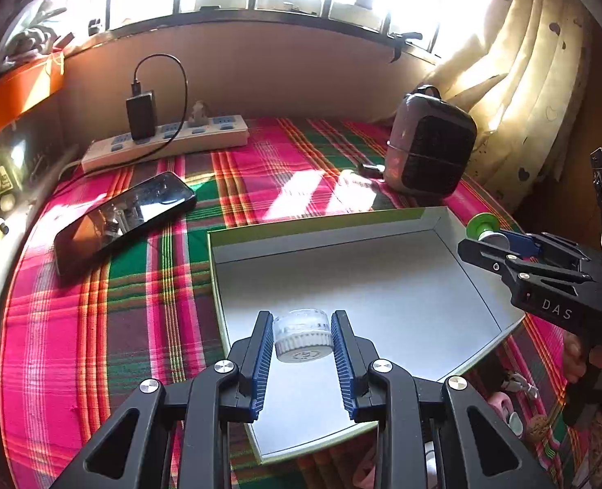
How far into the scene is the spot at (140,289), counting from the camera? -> 164 mm
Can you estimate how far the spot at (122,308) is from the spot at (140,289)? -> 21 mm
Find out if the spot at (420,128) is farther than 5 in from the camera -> yes
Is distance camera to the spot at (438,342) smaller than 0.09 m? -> no
